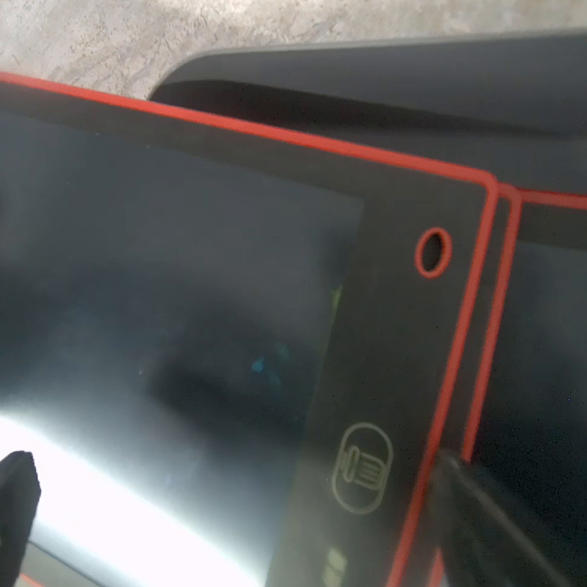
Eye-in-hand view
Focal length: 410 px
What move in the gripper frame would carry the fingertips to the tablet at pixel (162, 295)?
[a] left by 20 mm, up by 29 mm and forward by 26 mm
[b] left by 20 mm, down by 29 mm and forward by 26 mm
a
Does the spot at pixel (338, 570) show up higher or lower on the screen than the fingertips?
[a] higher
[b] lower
b
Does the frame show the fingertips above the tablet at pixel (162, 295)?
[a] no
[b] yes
a
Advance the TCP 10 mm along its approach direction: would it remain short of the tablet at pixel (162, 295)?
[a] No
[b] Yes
b
